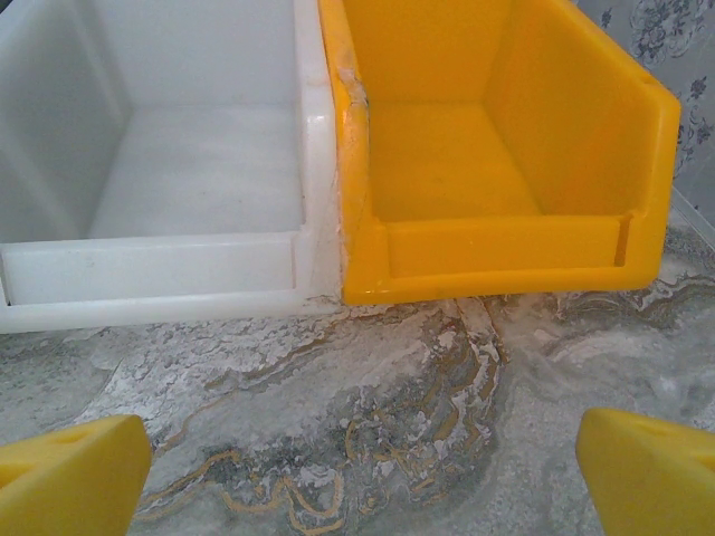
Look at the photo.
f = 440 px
Prompt: Lateral shift needed to align the end effector with the orange-yellow bin @ x=507, y=140 (meters)? Tell me briefly.
Response: Looks like 0.087m to the right.

Prompt: need to line up on the white bin @ x=168, y=125, how much each way
(in meters) Tell me briefly.
Response: Shift it 0.114m to the left and 0.039m up.

Prompt: What is the up/down distance the TCP must travel in the tool frame to align with the orange-yellow bin @ x=507, y=140 (meters)? Tell me briefly.
Response: 0.031m up.

Prompt: depth of the orange-yellow bin @ x=507, y=140
(in meters) Tell me briefly.
Response: The orange-yellow bin @ x=507, y=140 sits about 0.254m away.

Prompt: By how much should the gripper move forward to bring its tips level with the white bin @ x=168, y=125 (meters)? Tell me briefly.
Response: Something like 0.200m.

